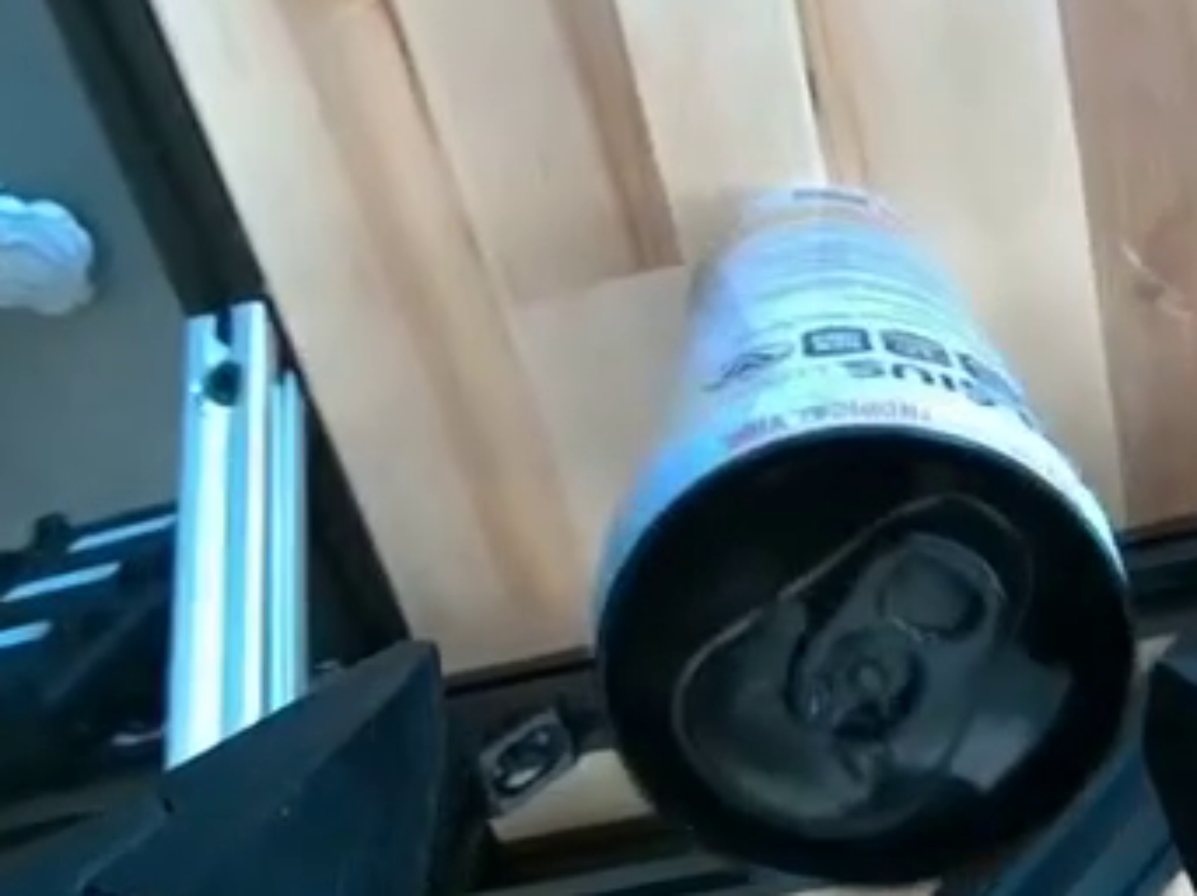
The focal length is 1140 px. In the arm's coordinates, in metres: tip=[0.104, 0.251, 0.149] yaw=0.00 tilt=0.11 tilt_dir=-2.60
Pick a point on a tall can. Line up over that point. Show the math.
Tall can: pixel (869, 645)
Going straight down, the gripper lands at: (826, 662)
Offset right in the picture: about 0.004 m
Offset up in the picture: about 0.002 m
Picture right, in the arm's axes = (cos(yaw), sin(yaw)) = (cos(0.00), sin(0.00)) = (1.000, 0.000)
Picture up, in the arm's axes = (-sin(yaw), cos(yaw)) = (0.000, 1.000)
Move = offset right * picture right + offset up * picture up = 0.004 * (1.000, 0.000) + 0.002 * (0.000, 1.000) = (0.004, 0.002) m
New position = tip + move = (0.104, 0.251) + (0.004, 0.002) = (0.108, 0.253) m
Length of the move = sqrt(0.004^2 + 0.002^2) = 0.004 m
Lined up before moving (within 0.02 m)? 0.004 < 0.02, so yes
